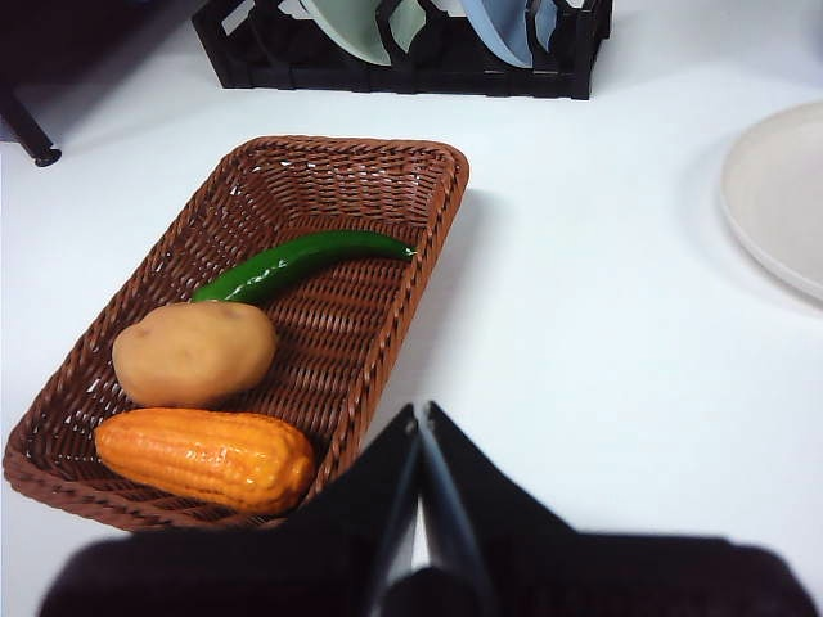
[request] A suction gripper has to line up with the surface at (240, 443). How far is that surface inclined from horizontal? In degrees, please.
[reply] 3
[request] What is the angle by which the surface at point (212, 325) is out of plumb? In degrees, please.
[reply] 72
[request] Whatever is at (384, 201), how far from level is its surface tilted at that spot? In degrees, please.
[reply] 68
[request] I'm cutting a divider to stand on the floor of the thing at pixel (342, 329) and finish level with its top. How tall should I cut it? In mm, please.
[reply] 54
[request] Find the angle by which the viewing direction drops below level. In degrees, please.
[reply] 49
